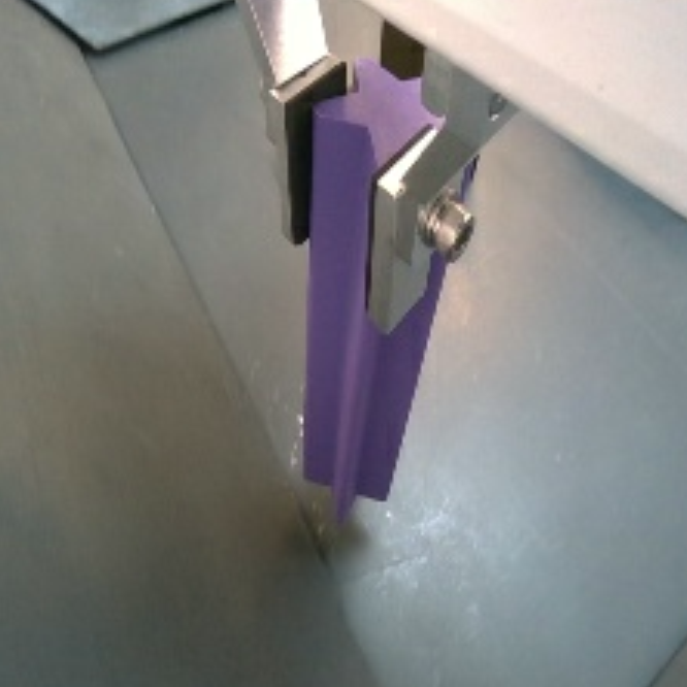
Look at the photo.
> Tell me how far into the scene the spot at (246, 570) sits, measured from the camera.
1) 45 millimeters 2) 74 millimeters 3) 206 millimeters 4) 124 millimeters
3
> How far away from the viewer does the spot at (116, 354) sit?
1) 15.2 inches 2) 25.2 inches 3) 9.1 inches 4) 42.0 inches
3
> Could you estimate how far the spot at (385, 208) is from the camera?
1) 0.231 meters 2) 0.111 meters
2
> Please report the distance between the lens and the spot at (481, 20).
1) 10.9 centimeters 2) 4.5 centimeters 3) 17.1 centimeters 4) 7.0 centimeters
4
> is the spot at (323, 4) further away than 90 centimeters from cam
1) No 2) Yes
1
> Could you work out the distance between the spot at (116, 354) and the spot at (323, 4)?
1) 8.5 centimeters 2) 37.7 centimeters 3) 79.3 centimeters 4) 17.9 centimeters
2
